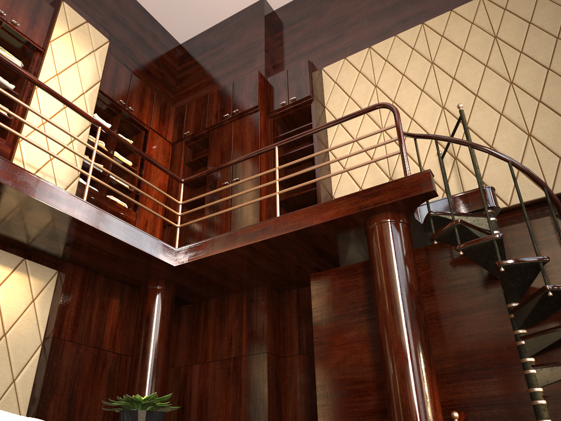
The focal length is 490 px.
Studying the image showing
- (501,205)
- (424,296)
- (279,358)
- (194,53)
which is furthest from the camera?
(194,53)

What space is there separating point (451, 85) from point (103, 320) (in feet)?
12.5

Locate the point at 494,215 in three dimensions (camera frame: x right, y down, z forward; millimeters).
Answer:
(1462, 36, 3321)

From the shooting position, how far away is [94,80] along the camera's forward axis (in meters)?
4.92

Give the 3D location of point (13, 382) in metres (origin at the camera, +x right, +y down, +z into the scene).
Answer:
(-1.87, 1.21, 3.41)

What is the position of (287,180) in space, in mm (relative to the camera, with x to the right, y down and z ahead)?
(77, -309, 5029)

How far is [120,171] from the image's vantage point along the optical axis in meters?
5.30

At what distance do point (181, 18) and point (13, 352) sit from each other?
5.05 metres

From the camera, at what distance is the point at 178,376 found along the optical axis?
15.0 ft

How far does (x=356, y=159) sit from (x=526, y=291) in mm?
2291

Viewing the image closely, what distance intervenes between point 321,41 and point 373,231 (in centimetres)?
342

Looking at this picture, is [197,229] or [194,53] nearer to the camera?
[197,229]

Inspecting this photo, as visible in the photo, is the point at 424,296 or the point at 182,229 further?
the point at 182,229

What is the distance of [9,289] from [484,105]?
4.18 meters

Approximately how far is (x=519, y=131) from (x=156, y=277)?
3346mm

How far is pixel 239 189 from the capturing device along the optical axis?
4931mm

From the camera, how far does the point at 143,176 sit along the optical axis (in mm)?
5237

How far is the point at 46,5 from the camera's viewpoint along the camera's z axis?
186 inches

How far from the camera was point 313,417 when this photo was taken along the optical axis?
397 cm

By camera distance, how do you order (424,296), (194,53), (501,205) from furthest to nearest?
1. (194,53)
2. (501,205)
3. (424,296)

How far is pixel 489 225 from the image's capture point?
2.89 metres

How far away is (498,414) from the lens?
2.82 m

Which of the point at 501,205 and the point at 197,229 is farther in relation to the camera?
the point at 197,229
